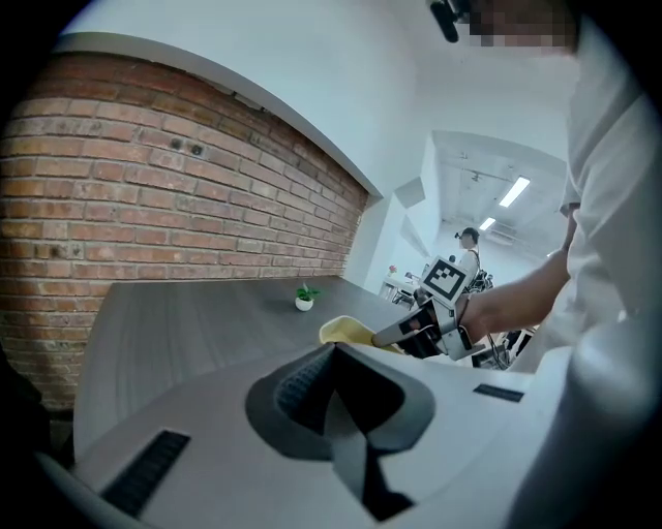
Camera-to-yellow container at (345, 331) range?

28.5 cm.

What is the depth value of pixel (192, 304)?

35.6 cm.

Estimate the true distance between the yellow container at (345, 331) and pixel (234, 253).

53.1 cm.

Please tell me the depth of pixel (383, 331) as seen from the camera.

24.8 cm.

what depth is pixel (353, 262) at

120.3 cm.

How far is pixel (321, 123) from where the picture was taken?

48.0 cm.

